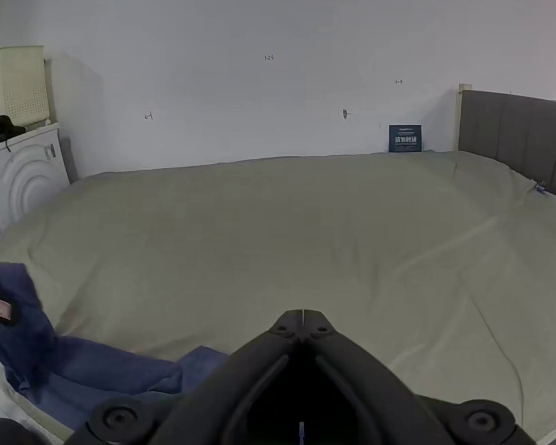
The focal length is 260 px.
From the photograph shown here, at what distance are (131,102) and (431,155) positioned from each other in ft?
4.95

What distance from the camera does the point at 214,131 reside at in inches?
47.81

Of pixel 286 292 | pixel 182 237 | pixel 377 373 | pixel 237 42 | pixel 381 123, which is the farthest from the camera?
pixel 381 123

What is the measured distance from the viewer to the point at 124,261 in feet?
1.69

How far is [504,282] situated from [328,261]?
1.070 feet

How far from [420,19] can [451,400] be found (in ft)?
4.72

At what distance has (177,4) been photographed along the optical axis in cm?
91.8

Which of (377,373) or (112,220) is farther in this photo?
(112,220)

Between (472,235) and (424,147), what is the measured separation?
2.965 ft

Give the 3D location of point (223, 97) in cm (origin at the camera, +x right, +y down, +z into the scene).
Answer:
(-27.0, -58.1, 113.6)

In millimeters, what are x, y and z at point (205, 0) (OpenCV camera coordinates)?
(-376, -1014, 911)

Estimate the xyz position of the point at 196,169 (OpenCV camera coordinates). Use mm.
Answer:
(-377, -238, 1166)

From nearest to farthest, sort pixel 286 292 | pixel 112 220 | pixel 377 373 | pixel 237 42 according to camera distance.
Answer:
pixel 377 373 < pixel 286 292 < pixel 112 220 < pixel 237 42

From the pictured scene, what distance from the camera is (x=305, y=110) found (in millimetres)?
1146

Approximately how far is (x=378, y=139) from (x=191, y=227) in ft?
3.24

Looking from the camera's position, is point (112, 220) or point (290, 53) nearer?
point (112, 220)

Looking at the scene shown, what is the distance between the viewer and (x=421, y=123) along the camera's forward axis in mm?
1128

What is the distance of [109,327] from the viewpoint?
1.178ft

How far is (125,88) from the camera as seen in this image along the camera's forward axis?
3.685 ft

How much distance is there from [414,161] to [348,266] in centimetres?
73.9

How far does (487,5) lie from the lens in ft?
2.48

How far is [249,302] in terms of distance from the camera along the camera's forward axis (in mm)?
404
